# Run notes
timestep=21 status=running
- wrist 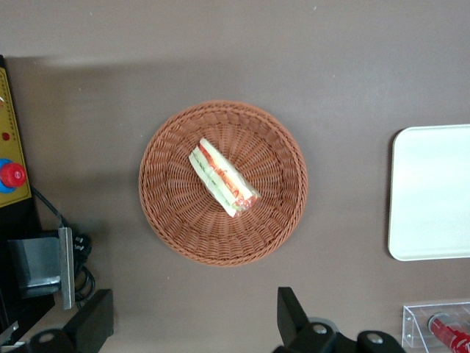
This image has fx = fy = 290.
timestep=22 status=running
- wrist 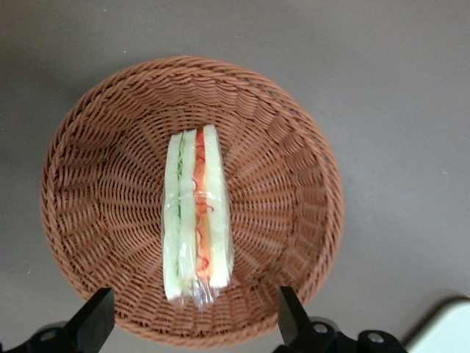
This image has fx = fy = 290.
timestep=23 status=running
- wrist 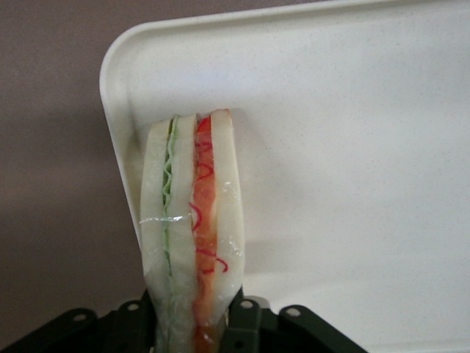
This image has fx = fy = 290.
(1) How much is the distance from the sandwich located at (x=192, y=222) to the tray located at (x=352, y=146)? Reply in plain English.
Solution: Between the sandwich located at (x=192, y=222) and the tray located at (x=352, y=146), the distance is 11.4 cm.
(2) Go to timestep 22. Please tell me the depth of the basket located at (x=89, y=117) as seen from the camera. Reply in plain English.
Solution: The camera sees the basket located at (x=89, y=117) at a depth of 26.2 cm.
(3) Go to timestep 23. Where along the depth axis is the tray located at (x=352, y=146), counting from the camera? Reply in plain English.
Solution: The camera is separated from the tray located at (x=352, y=146) by 17.9 cm.
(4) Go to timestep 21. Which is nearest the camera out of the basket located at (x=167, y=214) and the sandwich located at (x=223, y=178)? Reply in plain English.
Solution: The basket located at (x=167, y=214) and the sandwich located at (x=223, y=178) differ in depth, and the closer of them is the sandwich.
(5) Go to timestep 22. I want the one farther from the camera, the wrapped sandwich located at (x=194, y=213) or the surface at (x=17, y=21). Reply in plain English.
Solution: Of the wrapped sandwich located at (x=194, y=213) and the surface at (x=17, y=21), the more remote from the camera is the surface at (x=17, y=21).
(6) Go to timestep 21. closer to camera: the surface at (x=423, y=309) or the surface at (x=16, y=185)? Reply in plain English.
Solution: Between the surface at (x=423, y=309) and the surface at (x=16, y=185), the lens is nearest to the surface at (x=16, y=185).
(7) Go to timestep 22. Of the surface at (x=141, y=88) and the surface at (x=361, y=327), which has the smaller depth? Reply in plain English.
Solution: Between the surface at (x=141, y=88) and the surface at (x=361, y=327), the one that comes first in depth is the surface at (x=141, y=88).
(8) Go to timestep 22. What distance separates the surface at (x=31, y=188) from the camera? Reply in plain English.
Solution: The camera sees the surface at (x=31, y=188) at a depth of 32.9 cm.
